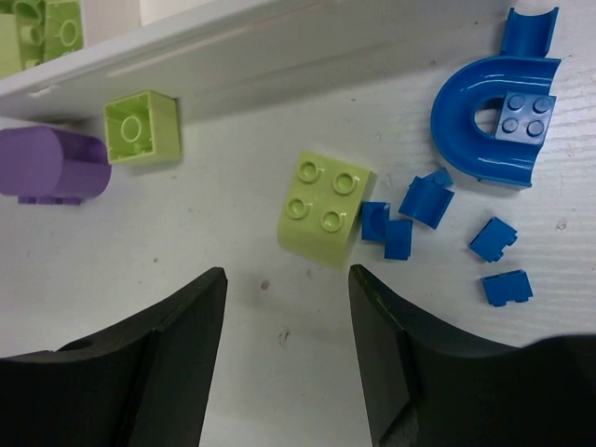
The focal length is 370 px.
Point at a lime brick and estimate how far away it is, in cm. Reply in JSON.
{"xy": [318, 228], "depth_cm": 15.4}
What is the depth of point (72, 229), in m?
0.233
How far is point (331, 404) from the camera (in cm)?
17.6
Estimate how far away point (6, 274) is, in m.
0.258
